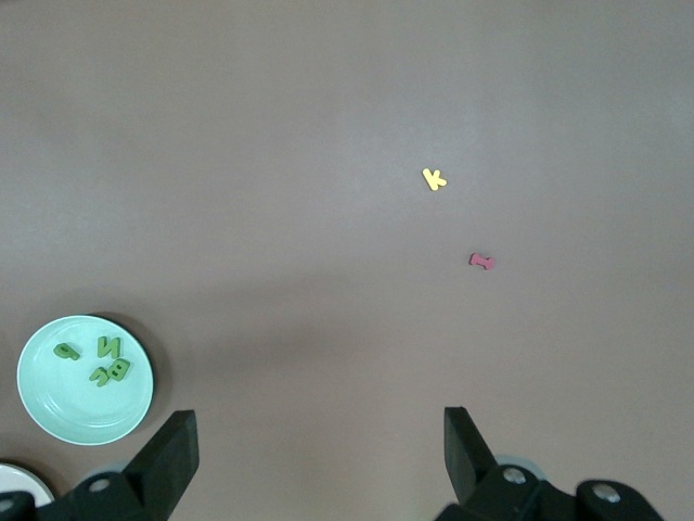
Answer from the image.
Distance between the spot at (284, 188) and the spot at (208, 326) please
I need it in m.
0.234 m.
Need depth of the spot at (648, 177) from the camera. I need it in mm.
595 mm.
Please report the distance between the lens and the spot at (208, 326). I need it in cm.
62.6 cm.
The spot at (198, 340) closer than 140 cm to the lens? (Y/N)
Y.
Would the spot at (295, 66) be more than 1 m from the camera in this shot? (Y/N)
N.
